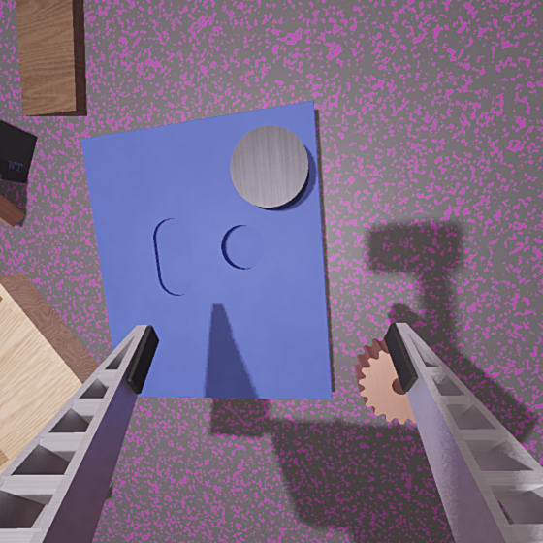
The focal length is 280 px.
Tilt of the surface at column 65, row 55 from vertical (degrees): 80°
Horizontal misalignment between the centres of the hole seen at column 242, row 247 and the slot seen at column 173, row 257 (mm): 52 mm
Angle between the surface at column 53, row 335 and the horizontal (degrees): 90°
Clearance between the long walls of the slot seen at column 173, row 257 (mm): 28 mm
